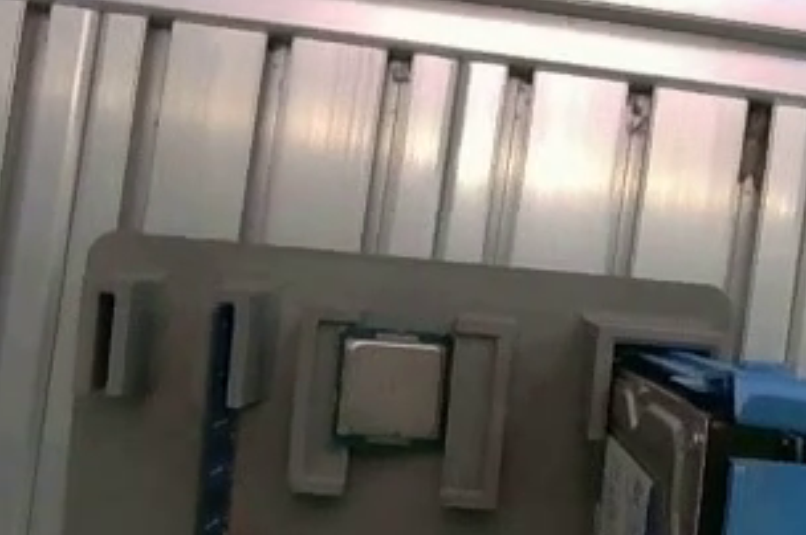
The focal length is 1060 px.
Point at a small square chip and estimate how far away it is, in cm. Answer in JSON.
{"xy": [391, 385], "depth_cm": 32.6}
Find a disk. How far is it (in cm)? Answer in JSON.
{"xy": [653, 507], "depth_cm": 22.6}
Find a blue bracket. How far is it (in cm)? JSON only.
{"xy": [775, 517], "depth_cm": 18.6}
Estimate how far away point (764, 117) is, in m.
0.353
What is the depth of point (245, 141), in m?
0.345
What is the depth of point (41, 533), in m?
0.340
